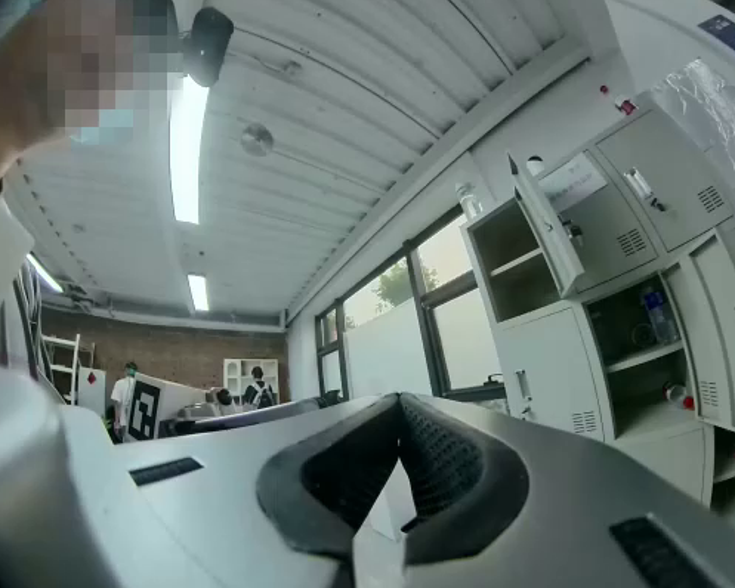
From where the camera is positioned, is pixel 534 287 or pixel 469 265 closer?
pixel 534 287

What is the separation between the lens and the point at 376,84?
43.15 inches

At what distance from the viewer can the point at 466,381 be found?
5.133ft

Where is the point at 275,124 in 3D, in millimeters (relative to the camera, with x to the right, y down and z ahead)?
(-669, -1152, 1296)

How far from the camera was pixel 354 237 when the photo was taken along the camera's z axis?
242.1 centimetres

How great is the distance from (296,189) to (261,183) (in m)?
0.310

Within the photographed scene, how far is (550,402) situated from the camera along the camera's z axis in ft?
1.660

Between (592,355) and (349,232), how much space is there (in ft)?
7.909

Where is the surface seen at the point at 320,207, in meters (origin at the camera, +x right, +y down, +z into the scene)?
(-0.476, -0.841, 2.113)

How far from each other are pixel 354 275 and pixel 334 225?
74.4 centimetres

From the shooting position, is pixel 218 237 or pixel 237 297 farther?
pixel 237 297

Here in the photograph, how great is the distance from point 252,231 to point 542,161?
2538mm

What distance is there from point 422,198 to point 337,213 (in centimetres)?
89.4

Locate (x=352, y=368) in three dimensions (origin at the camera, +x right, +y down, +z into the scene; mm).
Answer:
(-216, 1022, 3002)

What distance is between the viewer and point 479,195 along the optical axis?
4.221 ft

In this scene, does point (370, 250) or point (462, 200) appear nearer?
point (462, 200)

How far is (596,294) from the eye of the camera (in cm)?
43.4

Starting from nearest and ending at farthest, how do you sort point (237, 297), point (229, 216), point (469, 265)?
point (469, 265)
point (229, 216)
point (237, 297)

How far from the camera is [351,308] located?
3239 mm

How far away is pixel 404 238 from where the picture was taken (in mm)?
2232

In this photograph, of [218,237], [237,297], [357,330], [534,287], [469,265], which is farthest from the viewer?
[237,297]

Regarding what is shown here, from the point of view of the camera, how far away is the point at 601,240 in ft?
1.395

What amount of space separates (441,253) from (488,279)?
1208 millimetres
